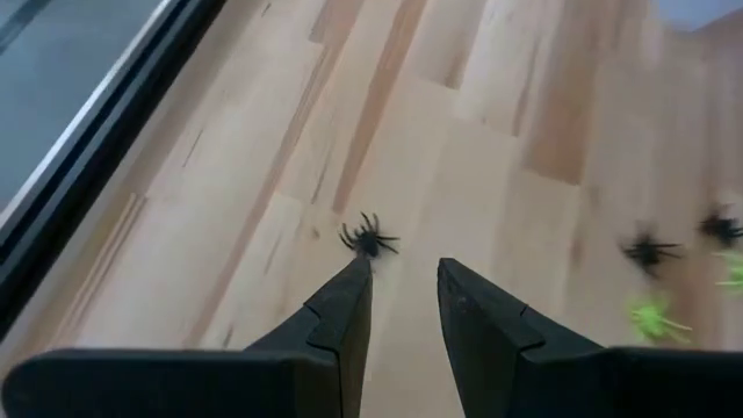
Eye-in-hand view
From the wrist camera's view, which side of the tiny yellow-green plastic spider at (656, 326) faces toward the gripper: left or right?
left
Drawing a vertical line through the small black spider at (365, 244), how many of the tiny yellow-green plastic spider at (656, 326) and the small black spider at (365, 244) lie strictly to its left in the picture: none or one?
none
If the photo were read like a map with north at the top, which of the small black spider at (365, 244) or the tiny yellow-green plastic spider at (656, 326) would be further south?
the tiny yellow-green plastic spider
